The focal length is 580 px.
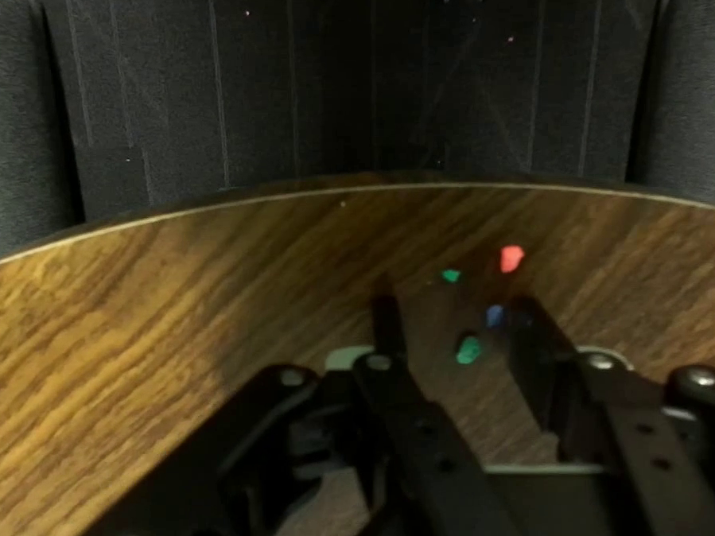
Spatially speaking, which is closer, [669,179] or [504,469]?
[504,469]

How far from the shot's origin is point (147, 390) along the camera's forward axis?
0.175 metres

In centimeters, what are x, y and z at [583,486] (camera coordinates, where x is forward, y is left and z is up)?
(9.2, -3.5, -3.4)

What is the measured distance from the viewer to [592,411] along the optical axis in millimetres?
109

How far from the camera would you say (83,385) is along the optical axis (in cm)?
17.3

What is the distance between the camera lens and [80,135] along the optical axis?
1165 millimetres

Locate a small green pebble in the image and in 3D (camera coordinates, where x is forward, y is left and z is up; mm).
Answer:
(451,276), at (165, -26, -2)

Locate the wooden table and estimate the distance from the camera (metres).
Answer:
[98,365], 0.171 metres

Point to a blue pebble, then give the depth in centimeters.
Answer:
[495,316], 17.0 centimeters

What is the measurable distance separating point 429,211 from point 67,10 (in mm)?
1178

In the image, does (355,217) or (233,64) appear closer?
(355,217)

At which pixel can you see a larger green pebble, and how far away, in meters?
[469, 348], 0.172 meters

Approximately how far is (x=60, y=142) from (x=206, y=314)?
1.061m

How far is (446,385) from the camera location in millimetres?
177

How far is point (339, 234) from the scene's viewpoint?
161mm

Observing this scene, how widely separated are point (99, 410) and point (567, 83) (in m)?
1.130

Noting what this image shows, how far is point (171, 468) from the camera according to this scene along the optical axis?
92 mm

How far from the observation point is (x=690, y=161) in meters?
0.930

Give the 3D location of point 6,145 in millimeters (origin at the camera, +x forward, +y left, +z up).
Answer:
(874, 530, 186)

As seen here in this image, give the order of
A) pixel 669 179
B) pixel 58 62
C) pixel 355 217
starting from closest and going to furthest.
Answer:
pixel 355 217 → pixel 669 179 → pixel 58 62

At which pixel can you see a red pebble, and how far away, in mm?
[512, 259], 164 mm

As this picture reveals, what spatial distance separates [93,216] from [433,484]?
1282 mm
